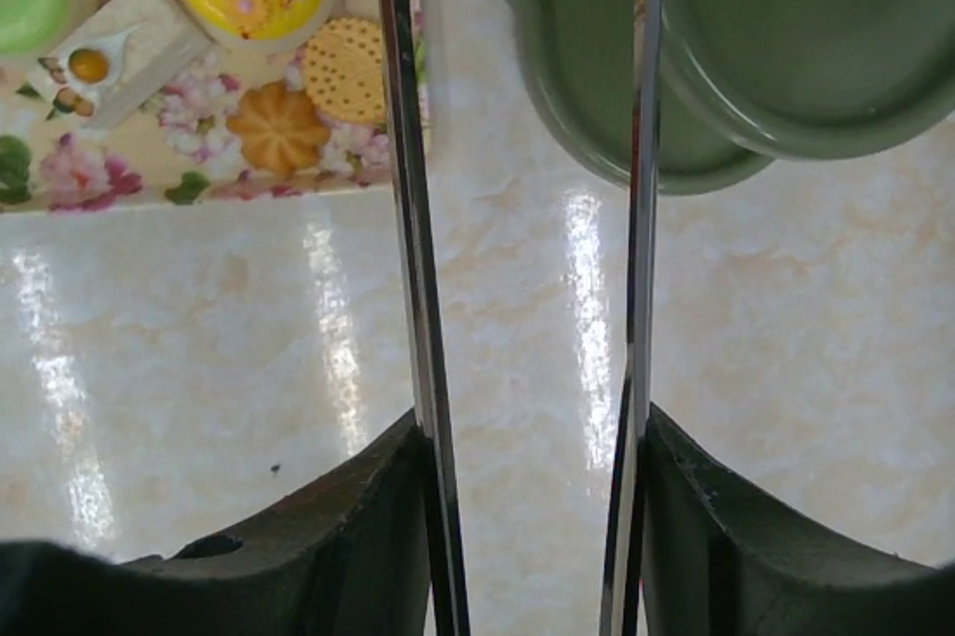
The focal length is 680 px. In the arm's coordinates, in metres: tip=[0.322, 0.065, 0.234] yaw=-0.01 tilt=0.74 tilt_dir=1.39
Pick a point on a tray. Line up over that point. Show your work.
Tray: pixel (171, 153)
Spot straight below the gripper: (480, 298)
Offset right in the picture ≈ -0.147 m
Offset up in the picture ≈ 0.073 m
Picture right, in the arm's axes = (cos(yaw), sin(yaw)) = (cos(-0.01), sin(-0.01)) = (1.000, -0.010)
Picture up, in the arm's axes = (-sin(yaw), cos(yaw)) = (0.010, 1.000)
Move = offset right × picture right + offset up × picture up = -0.147 × (1.000, -0.010) + 0.073 × (0.010, 1.000) = (-0.146, 0.074) m
Target = tip + move = (0.322, 0.065) + (-0.146, 0.074) = (0.176, 0.139) m
Distance to move = √((-0.146)² + 0.074²) = 0.164 m
Lined up already (within 0.02 m)? 0.164 ≥ 0.02, so no
